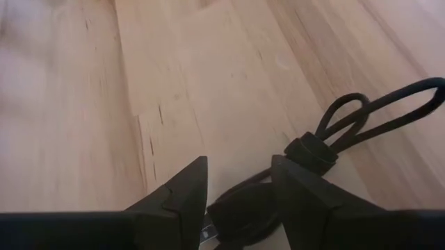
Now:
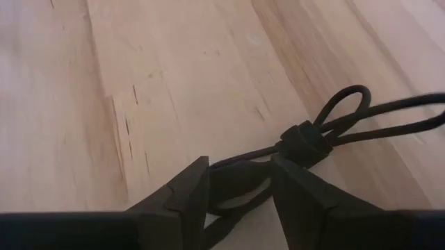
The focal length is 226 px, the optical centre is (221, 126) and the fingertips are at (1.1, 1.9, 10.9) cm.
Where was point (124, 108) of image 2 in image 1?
[149, 128]
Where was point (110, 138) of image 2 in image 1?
[135, 158]
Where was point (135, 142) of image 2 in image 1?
[158, 163]
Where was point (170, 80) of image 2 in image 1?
[194, 103]
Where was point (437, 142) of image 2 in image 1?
out of view
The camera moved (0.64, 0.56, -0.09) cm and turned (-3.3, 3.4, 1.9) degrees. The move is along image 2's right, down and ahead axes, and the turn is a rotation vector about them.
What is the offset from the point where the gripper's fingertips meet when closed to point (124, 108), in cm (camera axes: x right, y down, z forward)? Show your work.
Match in image 1: (149, 128)
Lens distortion: small
With the camera's turn undone = (149, 128) rotated by (3.3, -3.4, -1.9) degrees = (134, 118)
Shift in x = 134 − 124 = 10 px
Pixels from centre = 134 − 221 = -87 px
Depth = (focal length × move right − pixels from centre × move ahead) / shift = (226 × 0.64 − (-87) × (-0.09)) / 10 = (144.64 − 7.83) / 10 = 136.81 / 10 = 13.7 cm
Right of the camera = (x − centre x) × depth / focal length = (124 − 221) × 13.7 / 226 = -5.9 cm
Down from the camera = (y − centre y) × depth / focal length = (108 − 126) × 13.7 / 226 = -1.1 cm
From the fingertips = (right, down, depth) − fingertips = (-5.9, -1.1, 13.7) − (1.1, 1.9, 10.9) = (-7.0, -3.0, 2.8) cm
If I closed now, would that point be between the fingertips? no
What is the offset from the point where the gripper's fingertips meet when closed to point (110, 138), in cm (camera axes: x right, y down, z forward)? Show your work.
Match in image 1: (135, 158)
Lens distortion: small
With the camera's turn undone = (135, 158) rotated by (3.3, -3.4, -1.9) degrees = (121, 149)
Shift in x = 121 − 110 = 11 px
Pixels from centre = 121 − 221 = -100 px
Depth = (focal length × move right − pixels from centre × move ahead) / shift = (226 × 0.64 − (-100) × (-0.09)) / 11 = (144.64 − 9) / 11 = 135.64 / 11 = 12.3 cm
Right of the camera = (x − centre x) × depth / focal length = (110 − 221) × 12.3 / 226 = -6.0 cm
Down from the camera = (y − centre y) × depth / focal length = (138 − 126) × 12.3 / 226 = 0.7 cm
From the fingertips = (right, down, depth) − fingertips = (-6.0, 0.7, 12.3) − (1.1, 1.9, 10.9) = (-7.1, -1.2, 1.4) cm
If I closed now, would that point be between the fingertips? no
